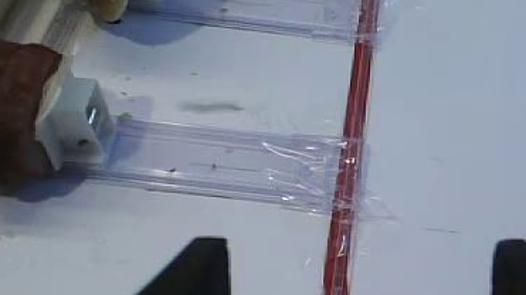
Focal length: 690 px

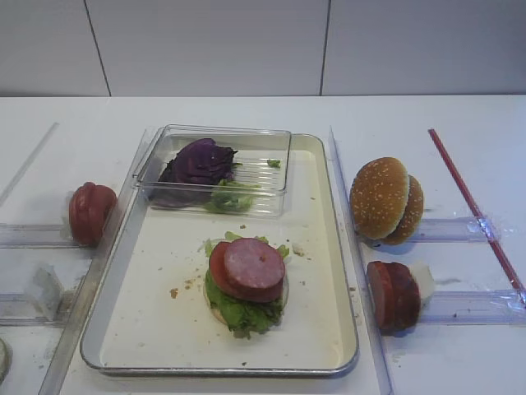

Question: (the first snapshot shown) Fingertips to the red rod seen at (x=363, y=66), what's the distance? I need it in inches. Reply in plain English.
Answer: Close to 9 inches.

